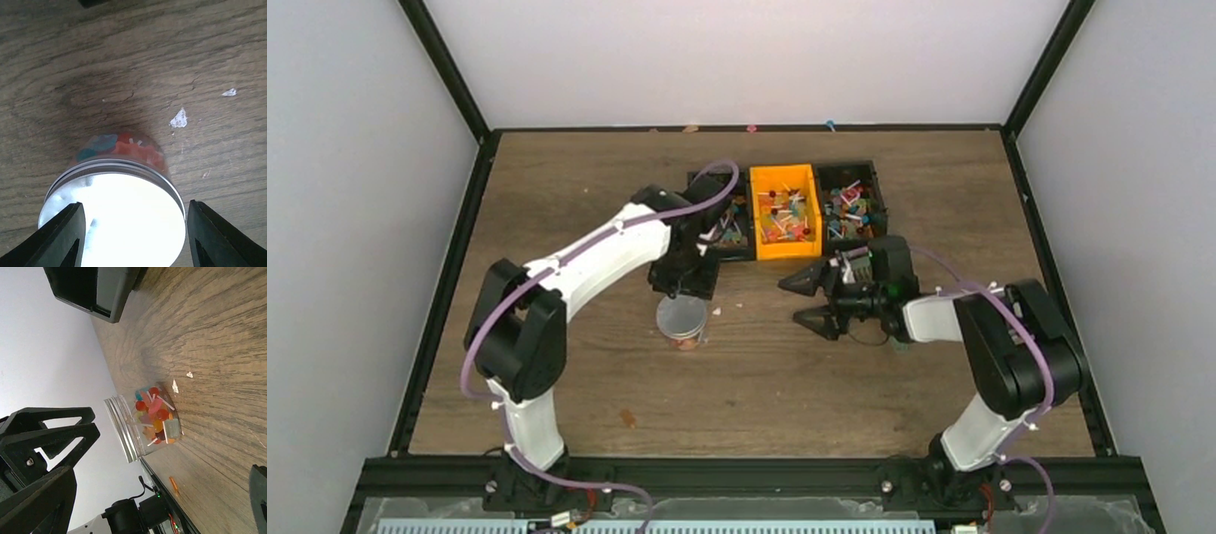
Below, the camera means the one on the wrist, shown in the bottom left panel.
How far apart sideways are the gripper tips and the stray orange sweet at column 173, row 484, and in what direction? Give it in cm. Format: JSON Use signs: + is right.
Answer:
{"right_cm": 2.2}
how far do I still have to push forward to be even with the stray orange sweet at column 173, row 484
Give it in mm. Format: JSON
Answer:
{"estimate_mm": 223}
